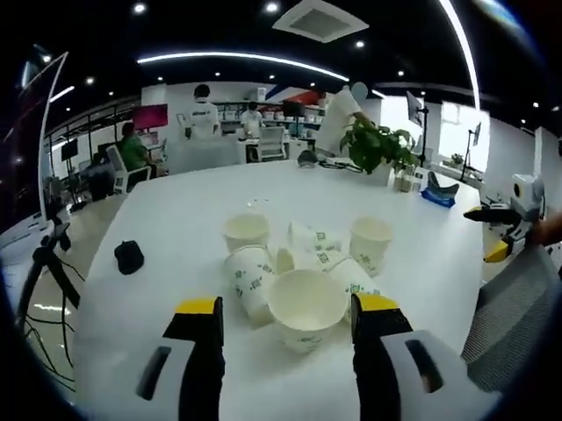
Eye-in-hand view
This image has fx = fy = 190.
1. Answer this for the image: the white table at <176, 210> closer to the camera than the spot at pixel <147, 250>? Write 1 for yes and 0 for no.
0
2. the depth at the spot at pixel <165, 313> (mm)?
About 195 millimeters from the camera.
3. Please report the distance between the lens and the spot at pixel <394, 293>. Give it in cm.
Looks like 24.1 centimeters.
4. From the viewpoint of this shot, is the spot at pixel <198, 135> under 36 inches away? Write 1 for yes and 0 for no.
0
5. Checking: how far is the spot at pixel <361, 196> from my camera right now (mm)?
I'd estimate 641 millimeters.
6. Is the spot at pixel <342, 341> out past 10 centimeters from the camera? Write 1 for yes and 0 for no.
1
